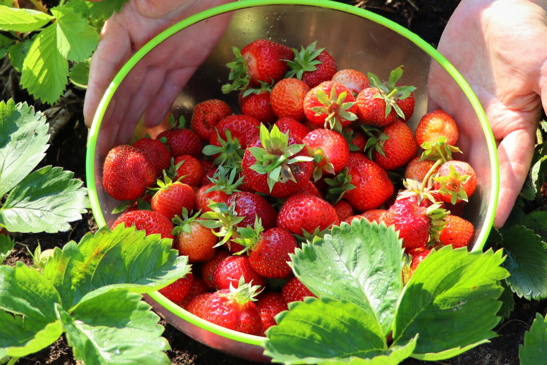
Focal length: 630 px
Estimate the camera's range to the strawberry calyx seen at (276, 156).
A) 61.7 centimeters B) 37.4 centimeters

B) 37.4 centimeters

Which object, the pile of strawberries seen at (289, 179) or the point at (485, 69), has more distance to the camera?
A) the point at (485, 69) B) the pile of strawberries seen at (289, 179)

A) the point at (485, 69)

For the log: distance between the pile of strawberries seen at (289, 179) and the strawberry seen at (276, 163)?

1.2 centimeters.

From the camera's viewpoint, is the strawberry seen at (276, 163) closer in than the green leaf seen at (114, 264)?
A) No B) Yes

A) No

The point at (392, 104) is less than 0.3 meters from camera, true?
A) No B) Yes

A) No

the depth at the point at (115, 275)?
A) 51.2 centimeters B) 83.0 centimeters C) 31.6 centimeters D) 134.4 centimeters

C) 31.6 centimeters

